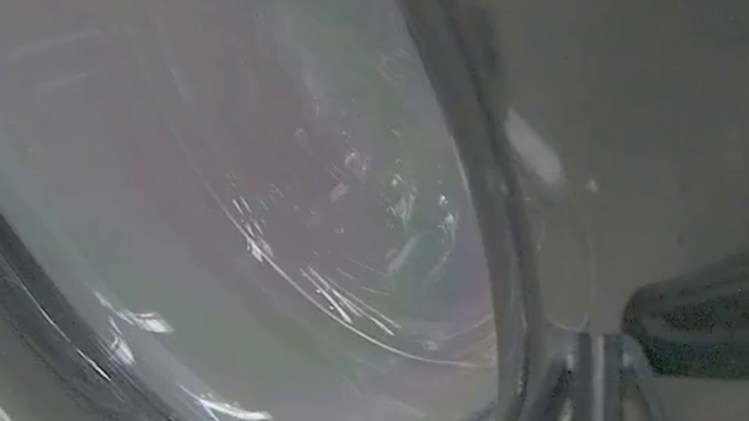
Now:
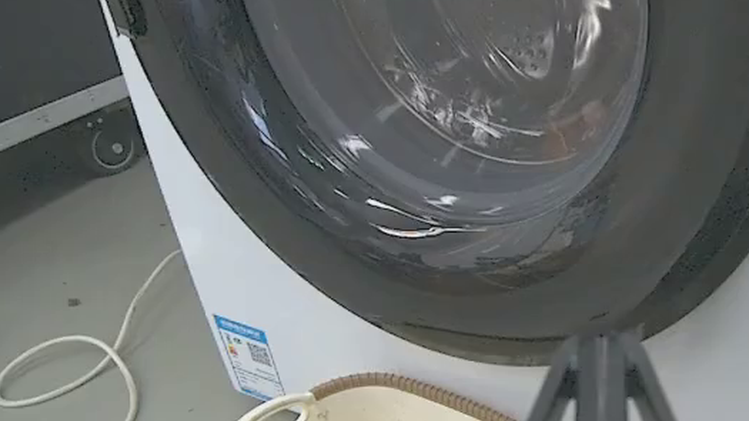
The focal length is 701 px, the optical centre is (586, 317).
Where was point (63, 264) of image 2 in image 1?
hidden
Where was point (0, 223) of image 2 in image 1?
out of view
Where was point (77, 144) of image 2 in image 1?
hidden
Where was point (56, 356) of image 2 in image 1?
out of view
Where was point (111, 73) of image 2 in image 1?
hidden
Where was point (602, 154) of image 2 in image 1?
out of view
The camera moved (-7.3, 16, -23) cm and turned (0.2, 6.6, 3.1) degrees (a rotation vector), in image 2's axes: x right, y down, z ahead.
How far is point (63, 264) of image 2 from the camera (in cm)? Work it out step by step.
Same point in image 1: hidden, so can't triangulate
Depth by eye ≈ 105.6 cm
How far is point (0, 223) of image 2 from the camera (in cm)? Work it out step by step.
Same point in image 1: out of view, so can't triangulate
Depth by eye ≈ 114.9 cm
